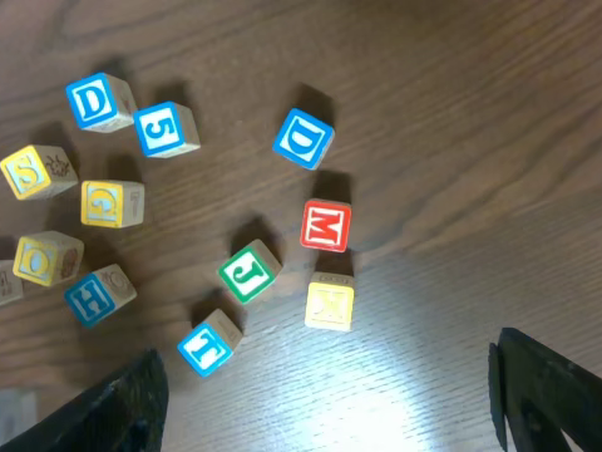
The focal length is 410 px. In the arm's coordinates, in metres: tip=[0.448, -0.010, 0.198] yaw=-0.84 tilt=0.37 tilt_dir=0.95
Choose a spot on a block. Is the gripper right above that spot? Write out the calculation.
Block: at (206, 349)
Spot straight below the gripper: (343, 252)
Error right in the picture: about -0.094 m
Error up in the picture: about -0.066 m
Picture right, in the arm's axes = (cos(yaw), sin(yaw)) = (cos(-0.84), sin(-0.84)) = (0.667, -0.745)
Picture up, in the arm's axes = (-sin(yaw), cos(yaw)) = (0.745, 0.667)
Move = error right * picture right + error up * picture up = -0.094 * (0.667, -0.745) + (-0.066) * (0.745, 0.667) = (-0.112, 0.026) m
New position = tip + move = (0.448, -0.010) + (-0.112, 0.026) = (0.336, 0.016) m
Distance to move = sqrt((-0.112)^2 + 0.026^2) = 0.115 m
Lined up (within 0.02 m)? 0.115 >= 0.02, so no
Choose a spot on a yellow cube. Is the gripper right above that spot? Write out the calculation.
Yellow cube: at (331, 294)
Spot straight below the gripper: (343, 252)
Error right in the picture: about -0.006 m
Error up in the picture: about -0.024 m
Picture right, in the arm's axes = (cos(yaw), sin(yaw)) = (cos(-0.84), sin(-0.84)) = (0.667, -0.745)
Picture up, in the arm's axes = (-sin(yaw), cos(yaw)) = (0.745, 0.667)
Move = error right * picture right + error up * picture up = -0.006 * (0.667, -0.745) + (-0.024) * (0.745, 0.667) = (-0.022, -0.012) m
New position = tip + move = (0.448, -0.010) + (-0.022, -0.012) = (0.426, -0.022) m
Distance to move = sqrt((-0.022)^2 + (-0.012)^2) = 0.025 m
Lined up (within 0.02 m)? 0.025 >= 0.02, so no
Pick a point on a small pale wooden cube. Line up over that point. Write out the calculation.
Small pale wooden cube: at (50, 250)
Spot straight below the gripper: (343, 252)
Error right in the picture: about -0.206 m
Error up in the picture: about 0.002 m
Picture right, in the arm's axes = (cos(yaw), sin(yaw)) = (cos(-0.84), sin(-0.84)) = (0.667, -0.745)
Picture up, in the arm's axes = (-sin(yaw), cos(yaw)) = (0.745, 0.667)
Move = error right * picture right + error up * picture up = -0.206 * (0.667, -0.745) + 0.002 * (0.745, 0.667) = (-0.136, 0.155) m
New position = tip + move = (0.448, -0.010) + (-0.136, 0.155) = (0.312, 0.145) m
Distance to move = sqrt((-0.136)^2 + 0.155^2) = 0.206 m
Already lined up (within 0.02 m)? 0.206 >= 0.02, so no
